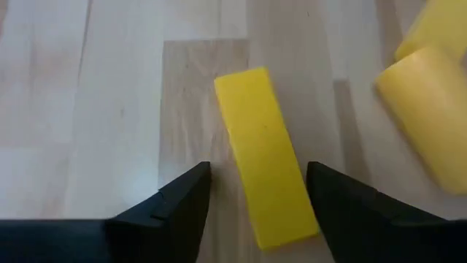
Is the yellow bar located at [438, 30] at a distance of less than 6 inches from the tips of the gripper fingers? Yes
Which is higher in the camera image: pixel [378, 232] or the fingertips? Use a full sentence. In the camera image, the fingertips appear higher than pixel [378, 232].
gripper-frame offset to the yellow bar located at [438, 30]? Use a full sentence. It's 3.5 inches to the right, 2.5 inches up and 1.2 inches forward in the gripper's frame.
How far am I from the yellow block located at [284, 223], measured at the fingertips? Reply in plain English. Distance from the fingertips to the yellow block located at [284, 223]: 1.0 inches.
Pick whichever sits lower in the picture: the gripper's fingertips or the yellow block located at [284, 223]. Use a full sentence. The yellow block located at [284, 223] is lower in the picture.
